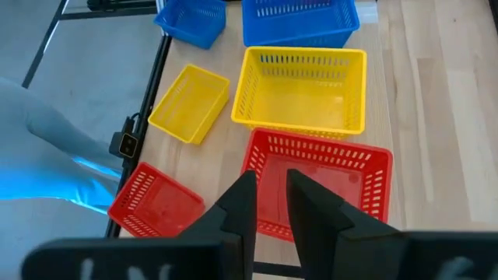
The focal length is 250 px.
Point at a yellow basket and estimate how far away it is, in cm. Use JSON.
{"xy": [299, 96], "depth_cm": 36.7}
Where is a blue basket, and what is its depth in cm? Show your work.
Pixel: (191, 19)
Opposite edges: (158, 24), (225, 24)
Size in the image = 225 - 158 = 67 px
Real size ≈ 16.4 cm
Depth = focal length * real size / size in the image = 250 * 16.4 / 67 = 61.2 cm
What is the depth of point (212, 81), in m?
0.54
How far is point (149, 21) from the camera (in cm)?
189.7
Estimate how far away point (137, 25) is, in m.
1.91
